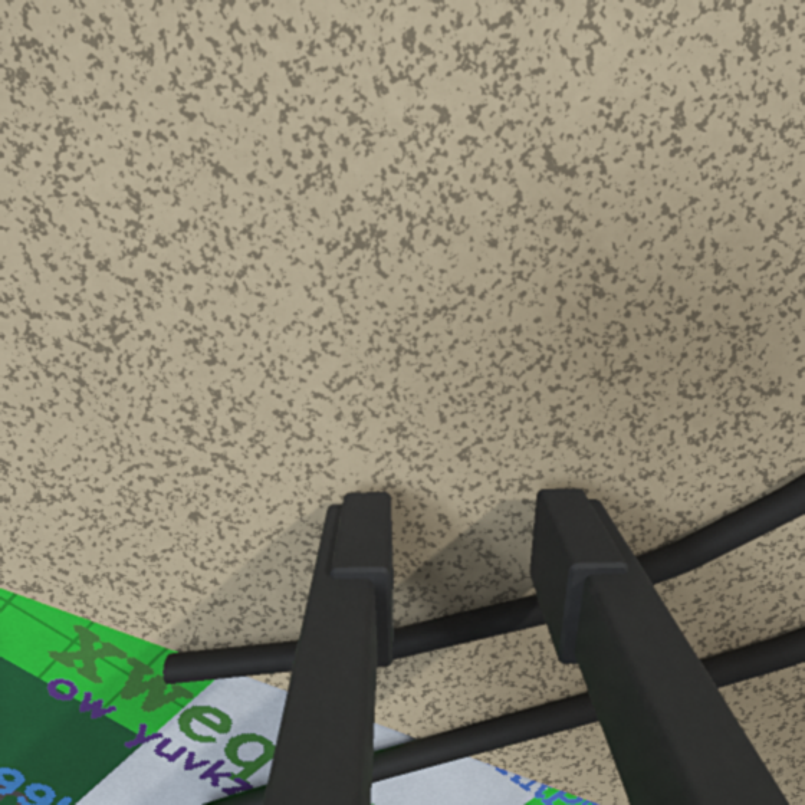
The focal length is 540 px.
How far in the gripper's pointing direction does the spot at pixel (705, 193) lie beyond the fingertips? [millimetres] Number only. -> 6
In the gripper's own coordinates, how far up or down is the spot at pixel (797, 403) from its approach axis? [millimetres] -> up: 23
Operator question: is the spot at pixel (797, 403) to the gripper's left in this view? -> No.
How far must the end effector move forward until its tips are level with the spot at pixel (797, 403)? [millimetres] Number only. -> 5
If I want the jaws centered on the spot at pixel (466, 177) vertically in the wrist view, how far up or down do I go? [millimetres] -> up: 58
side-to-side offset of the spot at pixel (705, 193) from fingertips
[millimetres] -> right: 34
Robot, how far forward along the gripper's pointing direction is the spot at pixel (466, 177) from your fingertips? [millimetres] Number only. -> 5
